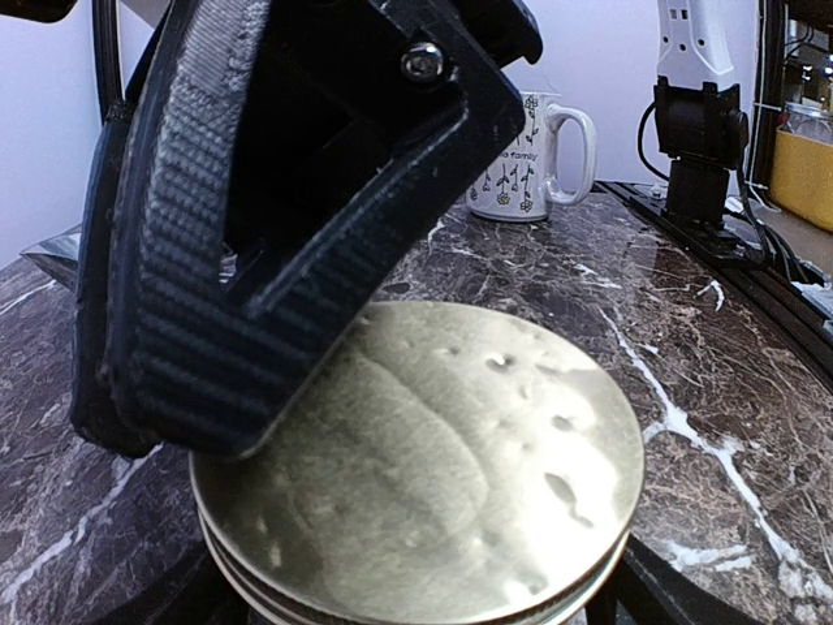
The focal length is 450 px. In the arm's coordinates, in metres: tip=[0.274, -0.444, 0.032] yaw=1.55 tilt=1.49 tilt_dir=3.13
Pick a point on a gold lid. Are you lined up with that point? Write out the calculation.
Gold lid: pixel (443, 457)
Going straight down, the gripper lands at: (415, 551)
Error right in the image ≈ 0.005 m
Error up in the image ≈ -0.009 m (as if seen from straight overhead; perspective puts the point's pixel above the landing spot)
Image right, in the arm's axes = (cos(yaw), sin(yaw)) = (cos(1.55), sin(1.55)) = (0.021, 1.000)
Image up, in the arm's axes = (-sin(yaw), cos(yaw)) = (-1.000, 0.021)
Move = error right × image right + error up × image up = 0.005 × (0.021, 1.000) + (-0.009) × (-1.000, 0.021) = (0.009, 0.005) m
New position = tip + move = (0.274, -0.444) + (0.009, 0.005) = (0.283, -0.439) m
Length of the move = √(0.009² + 0.005²) = 0.010 m
Lined up (within 0.02 m)? 0.010 < 0.02, so yes
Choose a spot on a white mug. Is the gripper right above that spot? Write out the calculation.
White mug: pixel (527, 154)
Going straight down, the gripper lands at: (415, 551)
Error right in the image ≈ 0.102 m
Error up in the image ≈ 0.327 m
Image right, in the arm's axes = (cos(yaw), sin(yaw)) = (cos(1.55), sin(1.55)) = (0.021, 1.000)
Image up, in the arm's axes = (-sin(yaw), cos(yaw)) = (-1.000, 0.021)
Move = error right × image right + error up × image up = 0.102 × (0.021, 1.000) + 0.327 × (-1.000, 0.021) = (-0.325, 0.109) m
New position = tip + move = (0.274, -0.444) + (-0.325, 0.109) = (-0.051, -0.335) m
Length of the move = √((-0.325)² + 0.109²) = 0.343 m
Lined up (within 0.02 m)? 0.343 ≥ 0.02, so no
